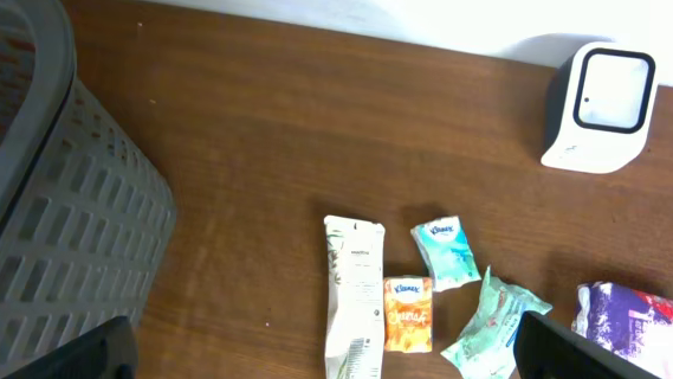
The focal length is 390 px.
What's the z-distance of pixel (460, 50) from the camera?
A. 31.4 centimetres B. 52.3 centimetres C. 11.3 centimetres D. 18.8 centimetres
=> B
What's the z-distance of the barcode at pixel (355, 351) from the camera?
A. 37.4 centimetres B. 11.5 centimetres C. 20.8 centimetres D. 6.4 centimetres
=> A
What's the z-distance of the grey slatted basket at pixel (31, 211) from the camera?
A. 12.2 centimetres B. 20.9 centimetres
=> B
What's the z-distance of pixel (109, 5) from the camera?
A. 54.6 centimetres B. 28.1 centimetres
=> A
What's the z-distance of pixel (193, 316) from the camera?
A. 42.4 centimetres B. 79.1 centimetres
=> A
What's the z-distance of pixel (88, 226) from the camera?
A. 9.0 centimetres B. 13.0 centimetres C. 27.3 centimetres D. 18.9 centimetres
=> C
